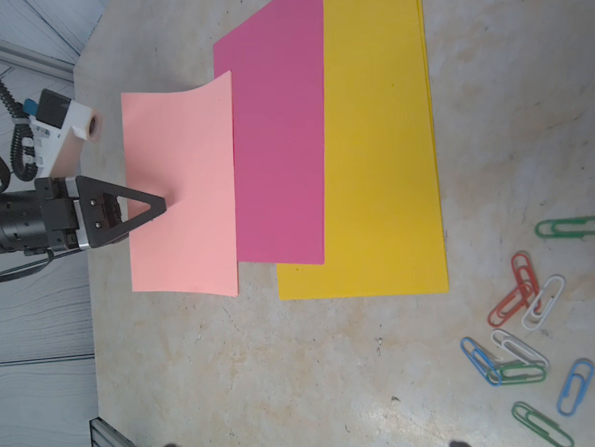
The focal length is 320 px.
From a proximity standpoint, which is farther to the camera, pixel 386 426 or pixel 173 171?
pixel 173 171

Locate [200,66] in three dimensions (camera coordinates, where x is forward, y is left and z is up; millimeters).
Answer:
(386, 105, 157)

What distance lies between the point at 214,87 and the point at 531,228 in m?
0.317

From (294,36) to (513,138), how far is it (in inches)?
7.42

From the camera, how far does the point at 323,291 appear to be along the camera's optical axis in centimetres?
25.1

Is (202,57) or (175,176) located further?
(175,176)

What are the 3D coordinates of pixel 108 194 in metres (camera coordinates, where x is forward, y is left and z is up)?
(0.343, 0.188, 0.025)

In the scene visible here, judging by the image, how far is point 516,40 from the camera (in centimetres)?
16.9

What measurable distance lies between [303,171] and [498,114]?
141mm

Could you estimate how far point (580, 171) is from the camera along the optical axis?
14.6 cm

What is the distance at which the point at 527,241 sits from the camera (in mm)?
158

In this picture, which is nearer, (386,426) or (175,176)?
(386,426)

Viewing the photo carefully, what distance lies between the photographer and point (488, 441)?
0.537 ft

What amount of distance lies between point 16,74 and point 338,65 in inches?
30.11

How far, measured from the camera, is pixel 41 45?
27.96 inches

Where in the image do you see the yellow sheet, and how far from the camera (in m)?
(380, 158), 0.220 m

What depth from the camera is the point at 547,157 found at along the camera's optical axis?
15.6 centimetres

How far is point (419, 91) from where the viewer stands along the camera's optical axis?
0.203 m
